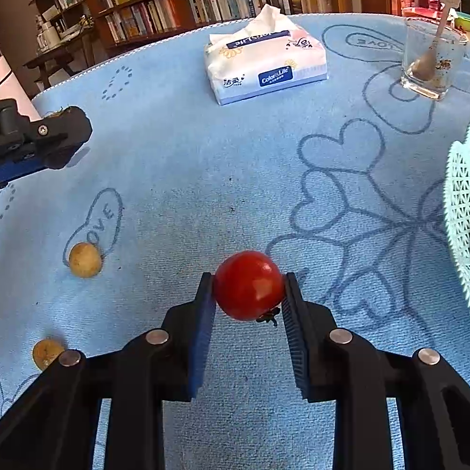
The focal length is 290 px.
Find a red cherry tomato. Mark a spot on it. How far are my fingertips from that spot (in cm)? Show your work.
Where the fingertips would meet: pixel (248, 289), depth ≈ 12.9 cm
Red cherry tomato: pixel (248, 284), depth ≈ 10.7 cm
Ahead = object depth - fingertip depth = 10.7 - 12.9 = -2.2 cm
Right of the fingertips ≈ 0.0 cm
Down from the fingertips ≈ -0.8 cm
Straight-line distance = sqrt(ahead^2 + right^2 + down^2) = sqrt((-2.2)^2 + 0.0^2 + (-0.8)^2) = 2.3 cm
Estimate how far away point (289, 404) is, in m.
0.124
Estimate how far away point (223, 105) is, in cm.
29.6
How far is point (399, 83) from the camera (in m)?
0.271
